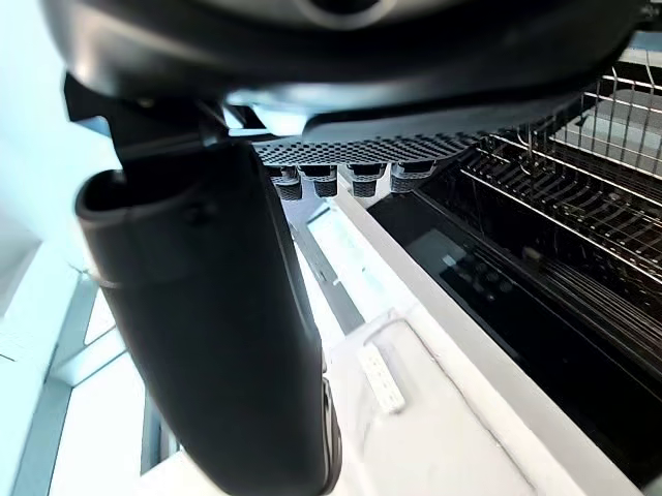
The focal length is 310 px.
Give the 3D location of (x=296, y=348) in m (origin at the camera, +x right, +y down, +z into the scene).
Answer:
(-0.009, 0.021, 0.067)

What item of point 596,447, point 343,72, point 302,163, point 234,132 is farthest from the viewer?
point 596,447

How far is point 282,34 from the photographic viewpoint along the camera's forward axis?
0.042 meters

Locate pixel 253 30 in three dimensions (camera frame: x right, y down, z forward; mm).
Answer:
(-11, -30, 42)

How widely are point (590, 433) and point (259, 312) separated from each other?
379 millimetres

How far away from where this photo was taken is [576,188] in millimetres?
482

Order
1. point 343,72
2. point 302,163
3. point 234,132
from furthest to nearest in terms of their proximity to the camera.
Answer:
point 302,163 → point 234,132 → point 343,72

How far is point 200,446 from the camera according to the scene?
0.207 feet

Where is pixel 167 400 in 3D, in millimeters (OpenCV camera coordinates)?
(-32, 28, 58)

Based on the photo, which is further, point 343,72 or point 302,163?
point 302,163

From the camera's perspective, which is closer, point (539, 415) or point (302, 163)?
point (302, 163)

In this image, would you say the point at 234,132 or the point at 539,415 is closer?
the point at 234,132

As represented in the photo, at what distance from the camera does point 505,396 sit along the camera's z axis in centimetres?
31.4

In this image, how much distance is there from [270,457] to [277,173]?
9.3cm

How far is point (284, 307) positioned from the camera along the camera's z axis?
0.210ft

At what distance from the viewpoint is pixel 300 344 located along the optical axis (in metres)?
0.068

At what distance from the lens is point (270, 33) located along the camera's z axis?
42 millimetres

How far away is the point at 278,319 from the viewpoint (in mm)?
63

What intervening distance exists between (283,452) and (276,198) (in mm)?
56

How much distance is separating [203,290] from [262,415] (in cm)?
3.0

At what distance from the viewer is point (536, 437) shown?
0.933 ft
